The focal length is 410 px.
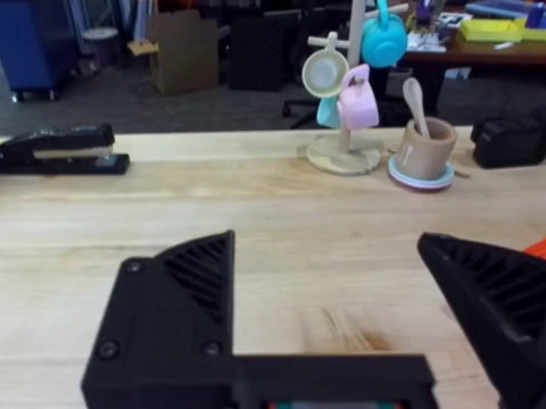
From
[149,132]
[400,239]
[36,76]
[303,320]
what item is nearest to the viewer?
[303,320]

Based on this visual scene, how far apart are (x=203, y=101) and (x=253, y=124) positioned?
54.1cm

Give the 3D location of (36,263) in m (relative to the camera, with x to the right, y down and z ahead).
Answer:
(-0.244, 0.061, 0.407)

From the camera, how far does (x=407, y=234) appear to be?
18.43 inches

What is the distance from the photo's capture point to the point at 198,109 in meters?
2.922

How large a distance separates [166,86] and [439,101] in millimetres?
1966

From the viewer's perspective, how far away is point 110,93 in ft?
10.322

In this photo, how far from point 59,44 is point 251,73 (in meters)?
1.526

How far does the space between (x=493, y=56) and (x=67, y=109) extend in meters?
2.659

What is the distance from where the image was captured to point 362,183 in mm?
549

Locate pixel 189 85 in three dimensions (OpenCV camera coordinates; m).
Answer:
(-0.651, -0.923, 3.181)

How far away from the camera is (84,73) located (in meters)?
3.535

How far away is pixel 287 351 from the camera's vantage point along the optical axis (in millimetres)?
339

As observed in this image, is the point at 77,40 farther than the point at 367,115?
Yes

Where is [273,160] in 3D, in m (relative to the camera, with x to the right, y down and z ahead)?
(0.000, -0.062, 0.590)

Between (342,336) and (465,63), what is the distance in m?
1.300

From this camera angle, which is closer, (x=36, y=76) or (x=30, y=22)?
(x=30, y=22)

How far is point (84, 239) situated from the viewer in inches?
17.32

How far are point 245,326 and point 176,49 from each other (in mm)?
2973

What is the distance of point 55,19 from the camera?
3.038 metres

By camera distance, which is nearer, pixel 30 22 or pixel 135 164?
pixel 135 164

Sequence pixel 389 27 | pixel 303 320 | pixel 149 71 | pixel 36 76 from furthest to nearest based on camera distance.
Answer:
pixel 149 71, pixel 36 76, pixel 389 27, pixel 303 320

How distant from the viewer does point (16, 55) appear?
9.021ft
